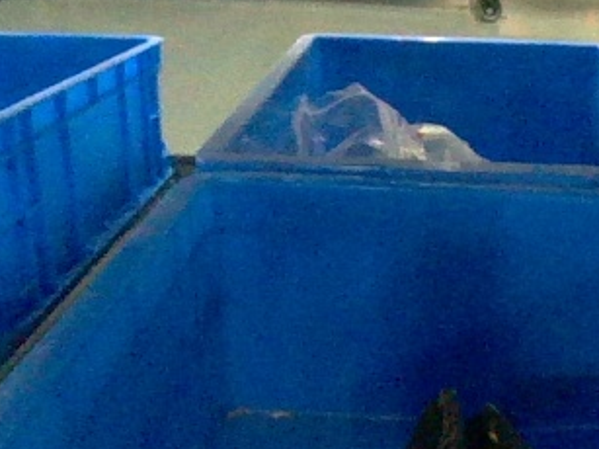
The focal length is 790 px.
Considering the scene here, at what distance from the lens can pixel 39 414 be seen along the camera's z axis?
0.266 meters

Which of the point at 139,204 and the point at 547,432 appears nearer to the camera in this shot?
the point at 547,432

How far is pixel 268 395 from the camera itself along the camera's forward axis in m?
0.498

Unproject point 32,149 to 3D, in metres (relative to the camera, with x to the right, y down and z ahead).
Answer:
(-0.201, -0.056, 0.629)

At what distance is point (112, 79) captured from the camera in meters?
0.783

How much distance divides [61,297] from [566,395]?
430 millimetres

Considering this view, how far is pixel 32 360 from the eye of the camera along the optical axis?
0.282m

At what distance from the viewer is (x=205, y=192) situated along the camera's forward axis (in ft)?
1.468

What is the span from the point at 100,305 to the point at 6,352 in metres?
0.321

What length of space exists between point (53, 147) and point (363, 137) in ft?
0.826

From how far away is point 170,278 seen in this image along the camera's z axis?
38.8 cm

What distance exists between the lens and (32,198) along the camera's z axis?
635mm

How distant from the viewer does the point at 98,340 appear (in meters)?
0.311

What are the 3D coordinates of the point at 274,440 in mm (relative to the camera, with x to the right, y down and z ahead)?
(-15, 131, 476)

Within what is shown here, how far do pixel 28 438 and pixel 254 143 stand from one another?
0.336 metres

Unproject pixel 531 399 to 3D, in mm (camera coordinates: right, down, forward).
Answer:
(132, 100, 433)

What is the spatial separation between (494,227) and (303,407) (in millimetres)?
168

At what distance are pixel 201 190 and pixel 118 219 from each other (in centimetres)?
38.3

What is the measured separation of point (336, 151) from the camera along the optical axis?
2.185ft
